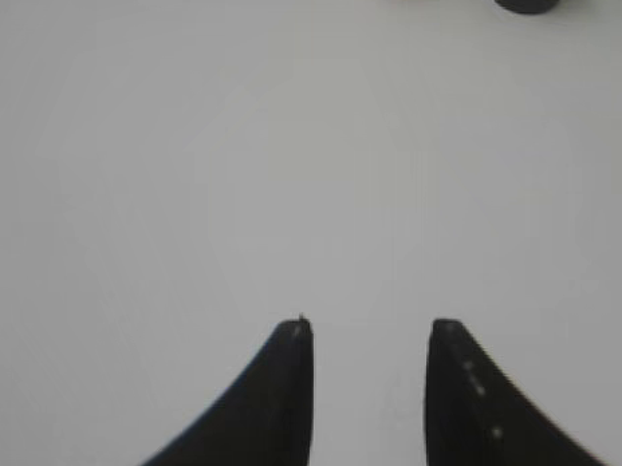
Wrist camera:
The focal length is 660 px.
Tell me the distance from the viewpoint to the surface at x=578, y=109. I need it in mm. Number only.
410
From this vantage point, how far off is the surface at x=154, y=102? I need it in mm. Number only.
408
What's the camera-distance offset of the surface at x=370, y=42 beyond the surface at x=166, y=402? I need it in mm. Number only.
149
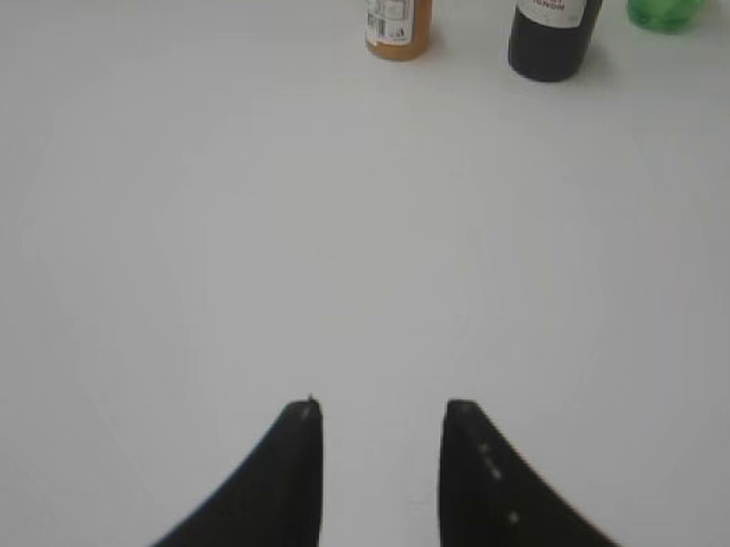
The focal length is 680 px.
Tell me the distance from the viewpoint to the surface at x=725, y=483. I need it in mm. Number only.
301
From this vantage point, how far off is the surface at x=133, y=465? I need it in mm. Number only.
294
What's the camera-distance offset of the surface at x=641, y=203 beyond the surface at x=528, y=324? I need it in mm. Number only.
61
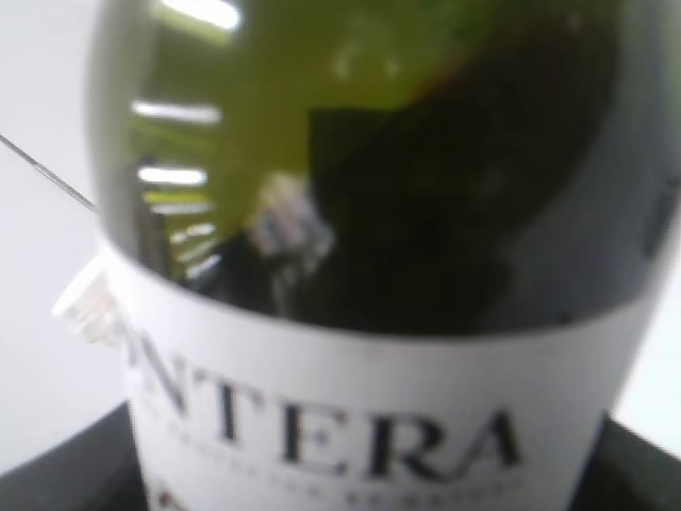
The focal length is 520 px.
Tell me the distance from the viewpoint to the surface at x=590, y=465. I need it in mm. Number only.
71
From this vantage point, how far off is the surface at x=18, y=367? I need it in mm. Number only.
349
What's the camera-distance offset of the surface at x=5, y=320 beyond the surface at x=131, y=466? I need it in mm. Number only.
266
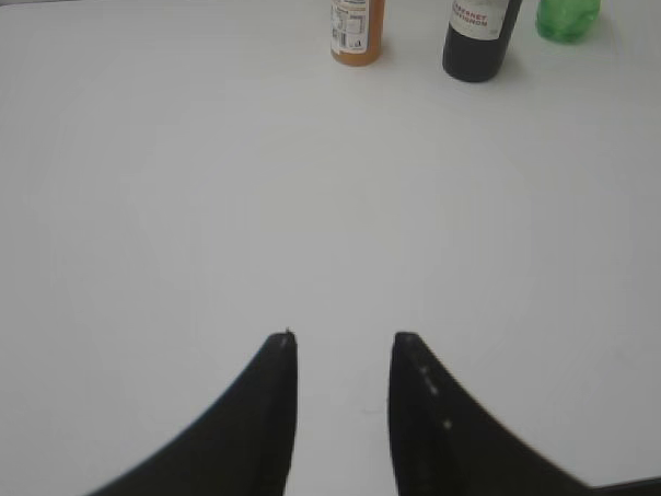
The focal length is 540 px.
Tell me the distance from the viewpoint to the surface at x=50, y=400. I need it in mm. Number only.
287
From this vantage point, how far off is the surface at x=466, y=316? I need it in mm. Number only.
332
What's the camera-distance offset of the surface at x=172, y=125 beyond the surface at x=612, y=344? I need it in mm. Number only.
98
